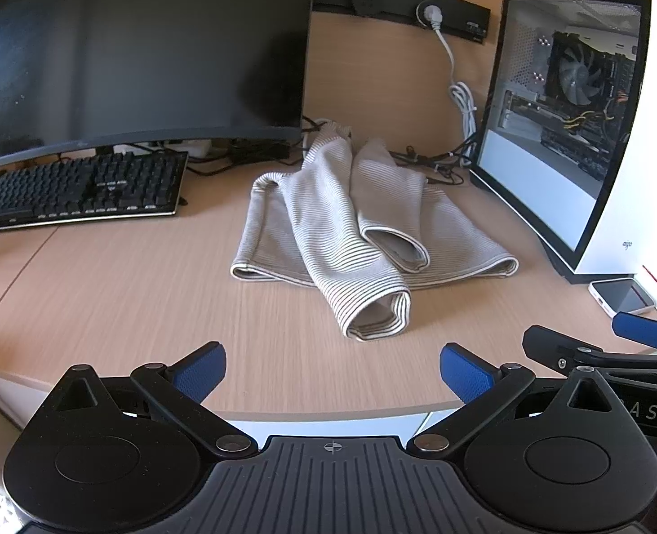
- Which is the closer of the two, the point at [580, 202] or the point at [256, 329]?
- The point at [256, 329]
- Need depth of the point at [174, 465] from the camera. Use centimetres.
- 5.0 cm
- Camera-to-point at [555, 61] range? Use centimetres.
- 36.7 cm
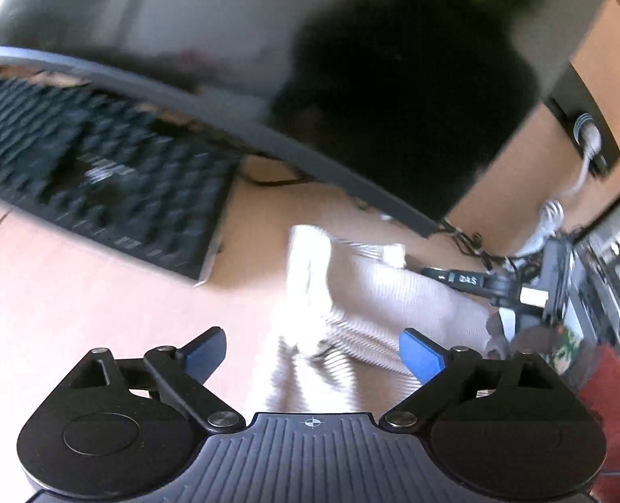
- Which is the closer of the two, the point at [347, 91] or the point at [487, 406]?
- The point at [487, 406]
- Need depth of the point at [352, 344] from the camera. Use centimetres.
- 23.9 cm
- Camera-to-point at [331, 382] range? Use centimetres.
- 22.4 cm
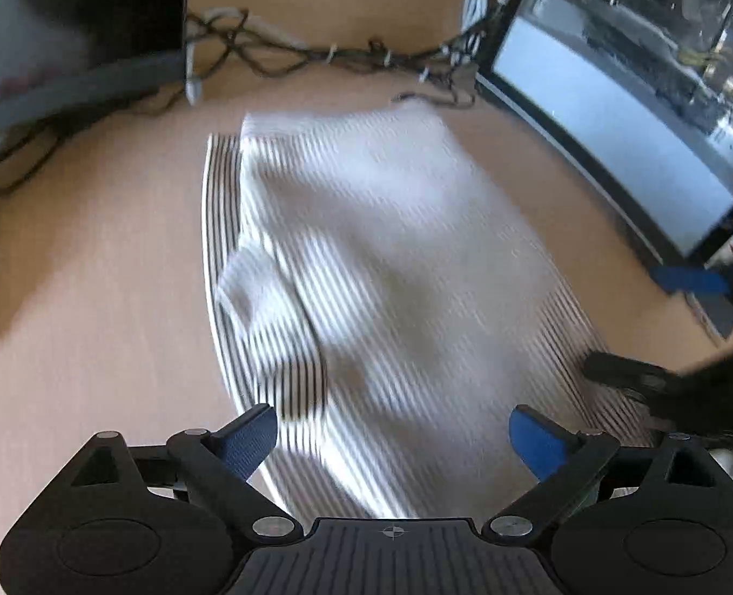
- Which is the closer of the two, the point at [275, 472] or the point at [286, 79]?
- The point at [275, 472]
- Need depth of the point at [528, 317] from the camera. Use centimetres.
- 20.4 cm
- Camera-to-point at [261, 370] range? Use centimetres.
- 17.2 cm
